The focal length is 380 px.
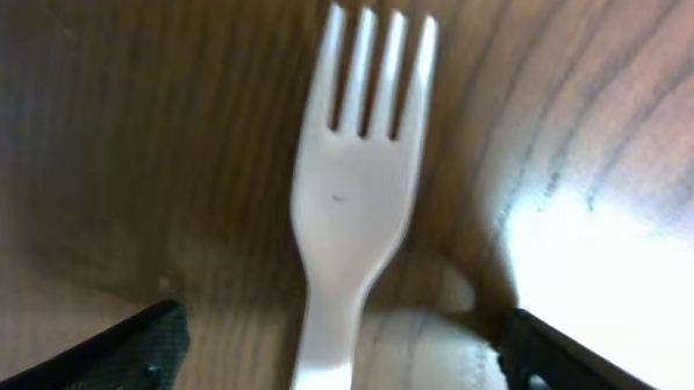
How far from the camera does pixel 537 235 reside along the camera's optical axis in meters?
0.087

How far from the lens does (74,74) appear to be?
80 mm

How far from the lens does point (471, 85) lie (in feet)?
0.253

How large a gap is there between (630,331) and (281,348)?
0.090 m

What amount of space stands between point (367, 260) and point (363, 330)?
2.1 cm

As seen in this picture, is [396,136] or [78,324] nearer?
[396,136]

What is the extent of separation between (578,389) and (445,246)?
3.7 cm

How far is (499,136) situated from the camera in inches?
3.16

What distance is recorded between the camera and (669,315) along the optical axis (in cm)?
9.3

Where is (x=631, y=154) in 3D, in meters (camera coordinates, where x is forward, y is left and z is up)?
(0.080, -0.060, 0.008)

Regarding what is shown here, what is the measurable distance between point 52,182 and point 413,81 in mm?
88

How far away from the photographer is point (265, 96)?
80mm

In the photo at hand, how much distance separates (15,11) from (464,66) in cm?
9.3

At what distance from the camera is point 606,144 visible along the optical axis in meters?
0.080

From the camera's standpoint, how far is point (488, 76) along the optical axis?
76 mm

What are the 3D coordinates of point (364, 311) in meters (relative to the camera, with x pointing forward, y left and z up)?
(0.097, -0.004, -0.030)

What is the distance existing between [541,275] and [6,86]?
0.130 metres

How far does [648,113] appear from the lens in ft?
0.253

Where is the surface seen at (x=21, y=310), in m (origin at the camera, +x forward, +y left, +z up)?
(0.103, 0.091, -0.032)

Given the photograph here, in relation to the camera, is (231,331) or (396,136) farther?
(231,331)
